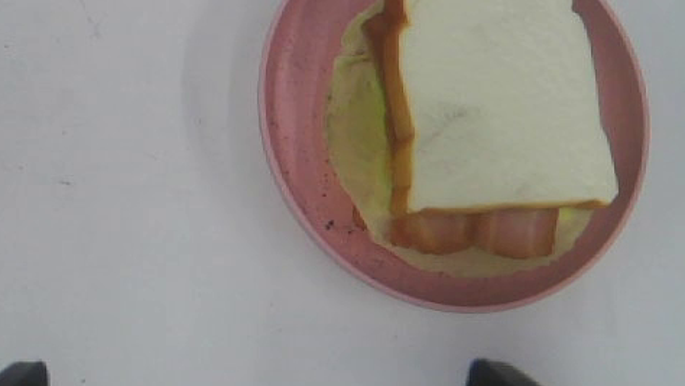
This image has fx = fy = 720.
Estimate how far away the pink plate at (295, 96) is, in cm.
38.0
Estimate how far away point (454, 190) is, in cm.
33.9
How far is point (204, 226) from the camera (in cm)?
36.9
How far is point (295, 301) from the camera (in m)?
0.371
